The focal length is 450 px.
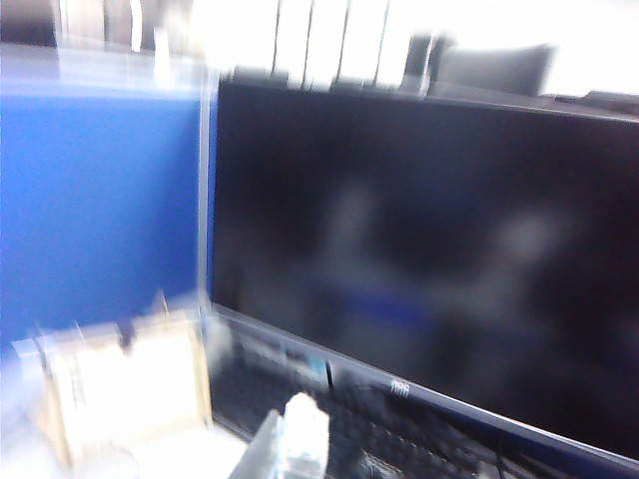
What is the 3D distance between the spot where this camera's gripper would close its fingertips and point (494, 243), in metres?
0.45

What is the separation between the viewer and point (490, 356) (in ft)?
1.75

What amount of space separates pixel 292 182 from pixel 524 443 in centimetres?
48.3

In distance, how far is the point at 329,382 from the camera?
2.472ft

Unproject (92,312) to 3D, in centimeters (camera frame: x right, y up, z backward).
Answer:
(-41.0, -13.2, -80.3)

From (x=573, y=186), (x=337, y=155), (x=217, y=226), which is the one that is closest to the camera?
(x=573, y=186)

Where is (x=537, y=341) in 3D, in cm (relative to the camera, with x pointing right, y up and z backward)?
(23.6, -11.5, -50.6)

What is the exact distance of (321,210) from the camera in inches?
22.80

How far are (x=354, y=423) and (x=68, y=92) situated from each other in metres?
0.65

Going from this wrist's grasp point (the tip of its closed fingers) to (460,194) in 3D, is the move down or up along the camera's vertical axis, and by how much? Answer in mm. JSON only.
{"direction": "up", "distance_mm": 86}

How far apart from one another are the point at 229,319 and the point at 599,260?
492 millimetres

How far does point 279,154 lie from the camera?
585 mm

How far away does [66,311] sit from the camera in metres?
0.76

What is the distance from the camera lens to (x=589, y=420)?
50.3 cm

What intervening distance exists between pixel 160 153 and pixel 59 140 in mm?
176

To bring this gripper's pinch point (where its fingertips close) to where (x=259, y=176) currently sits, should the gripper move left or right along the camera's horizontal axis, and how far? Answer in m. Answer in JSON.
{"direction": "left", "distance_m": 0.080}

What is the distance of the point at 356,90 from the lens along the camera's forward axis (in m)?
0.52

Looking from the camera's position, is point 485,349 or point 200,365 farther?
point 200,365

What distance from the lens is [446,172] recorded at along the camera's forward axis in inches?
19.74

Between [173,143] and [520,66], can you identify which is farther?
[520,66]

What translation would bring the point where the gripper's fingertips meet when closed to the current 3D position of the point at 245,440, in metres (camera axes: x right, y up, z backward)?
(-0.105, -0.252, -0.555)

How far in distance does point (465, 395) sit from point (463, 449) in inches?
3.93

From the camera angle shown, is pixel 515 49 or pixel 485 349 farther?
pixel 515 49

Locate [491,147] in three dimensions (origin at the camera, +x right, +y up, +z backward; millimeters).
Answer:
(174, 95, -476)

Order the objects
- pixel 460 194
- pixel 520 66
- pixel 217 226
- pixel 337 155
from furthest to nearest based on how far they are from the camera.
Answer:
pixel 520 66 → pixel 217 226 → pixel 337 155 → pixel 460 194

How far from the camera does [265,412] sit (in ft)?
2.21

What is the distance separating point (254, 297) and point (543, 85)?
1.09m
